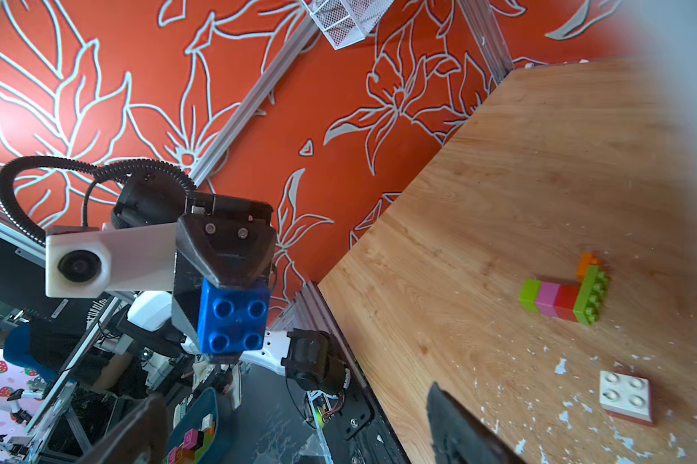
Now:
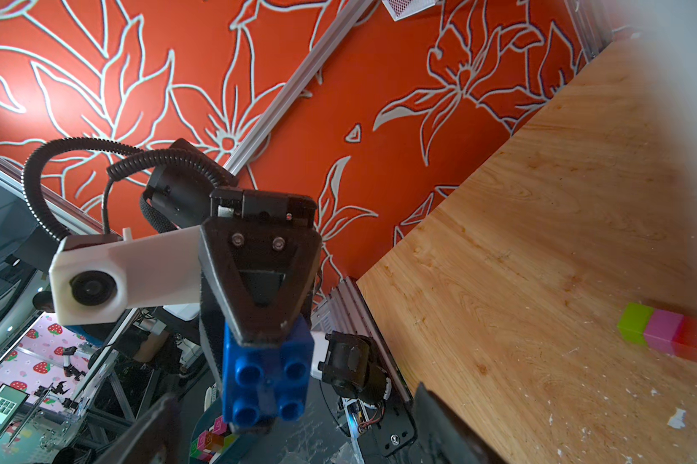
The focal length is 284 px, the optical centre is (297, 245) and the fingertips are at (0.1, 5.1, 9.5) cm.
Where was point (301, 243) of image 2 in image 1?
[261, 232]
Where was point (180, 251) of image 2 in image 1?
[160, 238]
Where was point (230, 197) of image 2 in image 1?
[203, 199]
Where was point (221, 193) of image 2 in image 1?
[195, 195]
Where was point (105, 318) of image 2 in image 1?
[89, 294]
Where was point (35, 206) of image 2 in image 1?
[10, 210]
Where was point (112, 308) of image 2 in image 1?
[96, 285]
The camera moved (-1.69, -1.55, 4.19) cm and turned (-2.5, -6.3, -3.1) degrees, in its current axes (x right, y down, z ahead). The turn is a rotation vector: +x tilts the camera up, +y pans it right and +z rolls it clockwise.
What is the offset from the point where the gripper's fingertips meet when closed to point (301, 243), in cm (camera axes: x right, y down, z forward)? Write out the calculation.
Same point in image 1: (261, 232)
Lens distortion: small
With the camera's turn undone = (261, 232) rotated by (2.5, 6.3, 3.1) degrees = (293, 219)
Shift in y = 219 − 243 = -24 px
Pixels from centre = 219 − 245 = -26 px
Depth = (focal length × move down − pixels from centre × move ahead) / shift = (284 × (-1.55) − (-26) × 4.19) / (-24) = (-440.2 − (-108.94)) / (-24) = -331.26 / (-24) = 13.8 cm
Right of the camera = (x − centre x) × depth / focal length = (301 − 297) × 13.8 / 284 = 0.2 cm
Down from the camera = (y − centre y) × depth / focal length = (243 − 245) × 13.8 / 284 = -0.1 cm
From the fingertips = (right, down, depth) − fingertips = (0.2, -0.1, 13.8) − (0.1, 5.1, 9.5) = (0.1, -5.2, 4.3) cm
Would closing now pinch that exact spot? no
